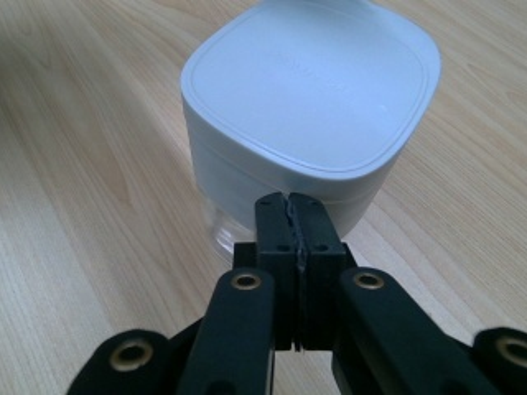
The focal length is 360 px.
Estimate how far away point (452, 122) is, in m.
0.269
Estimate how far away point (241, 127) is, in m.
0.102
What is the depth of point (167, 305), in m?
0.190
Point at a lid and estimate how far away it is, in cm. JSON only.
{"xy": [312, 78], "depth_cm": 13.7}
